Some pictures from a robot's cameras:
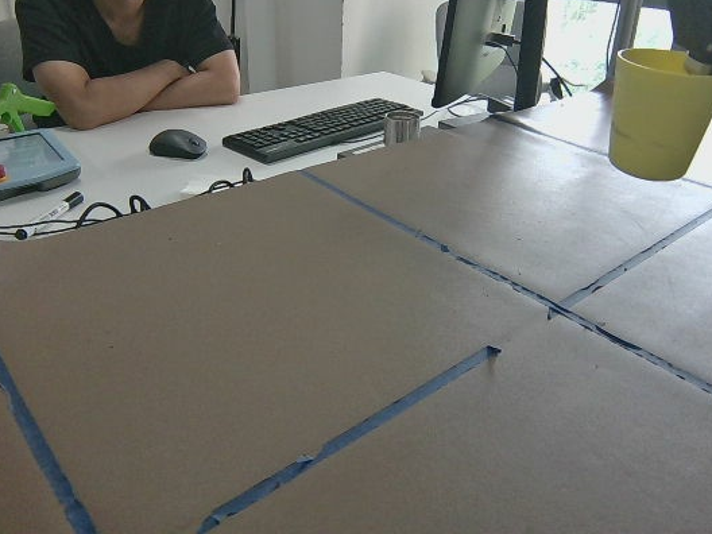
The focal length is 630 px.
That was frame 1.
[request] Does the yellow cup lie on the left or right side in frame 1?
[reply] right
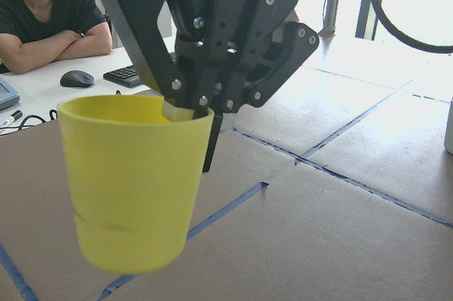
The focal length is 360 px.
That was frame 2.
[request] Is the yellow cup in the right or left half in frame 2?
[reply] left
